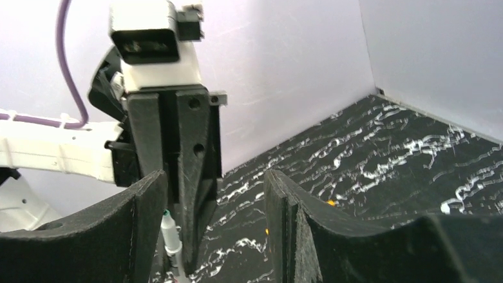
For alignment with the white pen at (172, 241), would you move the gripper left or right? left
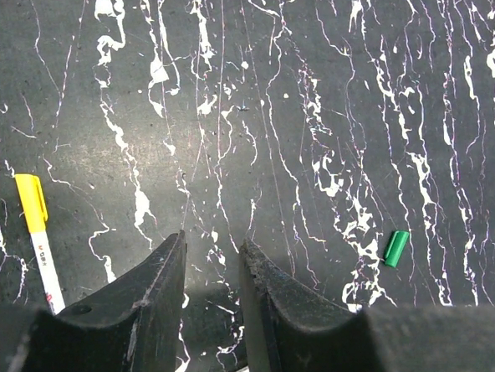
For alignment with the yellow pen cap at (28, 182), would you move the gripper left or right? left
